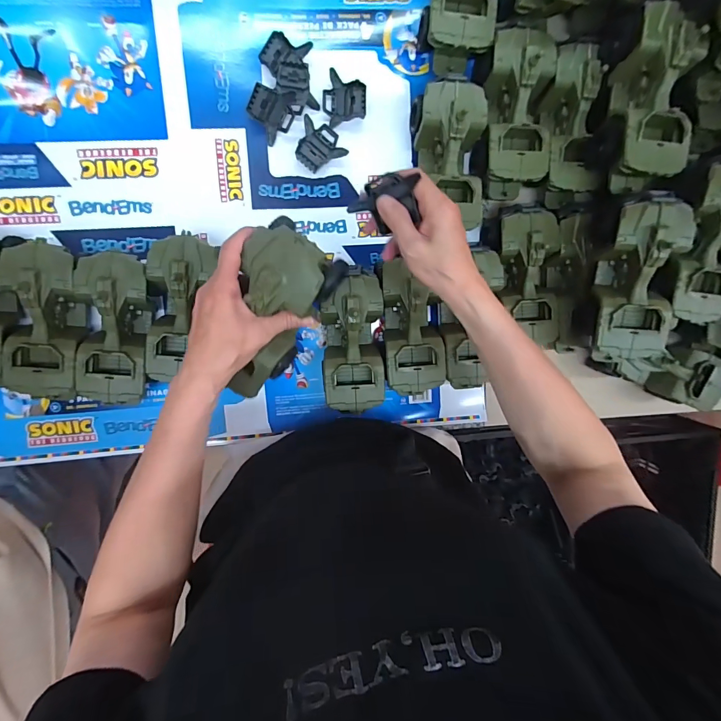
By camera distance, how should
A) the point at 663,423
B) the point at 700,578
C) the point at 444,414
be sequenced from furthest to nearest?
the point at 663,423 > the point at 444,414 > the point at 700,578

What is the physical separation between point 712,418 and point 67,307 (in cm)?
187.1

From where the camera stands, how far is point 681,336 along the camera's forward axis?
23.01 inches

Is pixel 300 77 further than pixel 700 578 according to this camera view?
Yes

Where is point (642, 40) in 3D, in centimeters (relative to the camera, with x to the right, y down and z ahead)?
(29.3, -33.4, 39.1)

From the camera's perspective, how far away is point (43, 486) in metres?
0.531

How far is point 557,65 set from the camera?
0.448 metres

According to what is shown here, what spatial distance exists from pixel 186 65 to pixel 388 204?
0.357 m

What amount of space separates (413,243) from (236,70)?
0.365m

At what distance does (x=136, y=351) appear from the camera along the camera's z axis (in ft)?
1.457

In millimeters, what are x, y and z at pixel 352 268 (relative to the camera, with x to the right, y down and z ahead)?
(-11, -115, 465)

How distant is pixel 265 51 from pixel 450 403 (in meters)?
0.624

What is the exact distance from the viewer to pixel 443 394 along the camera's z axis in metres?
0.746

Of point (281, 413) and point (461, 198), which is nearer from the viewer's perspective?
point (461, 198)

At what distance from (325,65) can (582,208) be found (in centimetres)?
37.5

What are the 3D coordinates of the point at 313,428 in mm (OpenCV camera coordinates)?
(-52, 73, 410)

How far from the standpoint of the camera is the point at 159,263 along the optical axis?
1.391ft

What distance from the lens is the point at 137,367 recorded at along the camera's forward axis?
1.454 feet

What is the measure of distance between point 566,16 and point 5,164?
0.739 metres

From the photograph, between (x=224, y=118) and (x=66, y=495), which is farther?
(x=66, y=495)

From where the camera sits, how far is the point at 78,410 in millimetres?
504

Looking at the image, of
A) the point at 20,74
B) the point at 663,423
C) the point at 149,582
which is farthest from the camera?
the point at 663,423

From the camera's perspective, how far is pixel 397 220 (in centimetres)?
32.7
